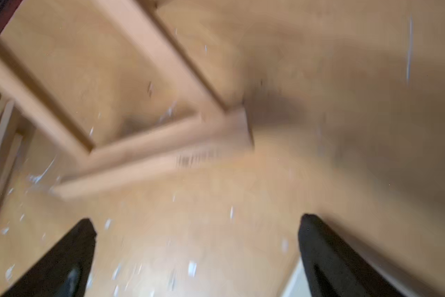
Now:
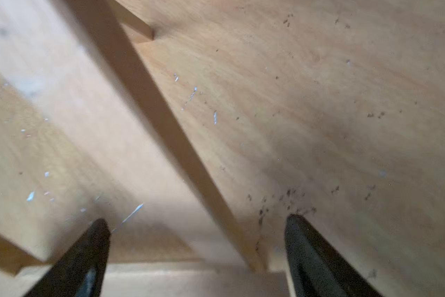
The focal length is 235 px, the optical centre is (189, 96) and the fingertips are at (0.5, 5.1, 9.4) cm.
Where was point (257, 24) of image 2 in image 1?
out of view
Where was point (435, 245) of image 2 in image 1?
[368, 89]
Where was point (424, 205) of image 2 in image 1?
[361, 65]
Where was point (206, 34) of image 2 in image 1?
out of view
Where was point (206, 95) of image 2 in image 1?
[198, 36]
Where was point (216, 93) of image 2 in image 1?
[205, 32]
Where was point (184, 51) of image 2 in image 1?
[179, 10]
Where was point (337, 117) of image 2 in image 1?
[293, 22]
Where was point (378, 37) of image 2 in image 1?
out of view
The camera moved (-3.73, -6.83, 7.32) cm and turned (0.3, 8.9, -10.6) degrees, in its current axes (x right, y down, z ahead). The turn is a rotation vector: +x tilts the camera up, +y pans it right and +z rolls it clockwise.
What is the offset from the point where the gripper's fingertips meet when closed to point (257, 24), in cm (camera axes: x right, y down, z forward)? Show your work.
In image 1: out of view, so can't triangulate
Depth by eye ≈ 23.5 cm
Right of the camera ≈ 6.8 cm
Down from the camera ≈ -6.7 cm
Offset = (right, down, depth) − fingertips = (6.8, -6.7, 23.5) − (0.5, 5.1, 9.4) = (6.3, -11.8, 14.1) cm
Would the fingertips close on that exact spot? no
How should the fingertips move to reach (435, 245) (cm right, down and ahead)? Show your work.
In image 1: (368, 89)
Lens distortion: small
With the camera's turn undone = (368, 89) rotated by (-0.3, -8.9, 10.6) degrees = (315, 118)
Disparity in y = 118 − 245 = -127 px
Pixels from centre = 118 − 96 = 22 px
Depth = (focal length × move down − pixels from centre × move ahead) / disparity = (235 × (-6.83) − 22 × 7.32) / (-127) = (-1605.05 − 161.04) / (-127) = -1766.09 / (-127) = 13.9 cm
Right of the camera ≈ 14.6 cm
Down from the camera ≈ 8.2 cm
Offset = (right, down, depth) − fingertips = (14.6, 8.2, 13.9) − (0.5, 5.1, 9.4) = (14.1, 3.1, 4.5) cm
Would the fingertips close on that exact spot? no
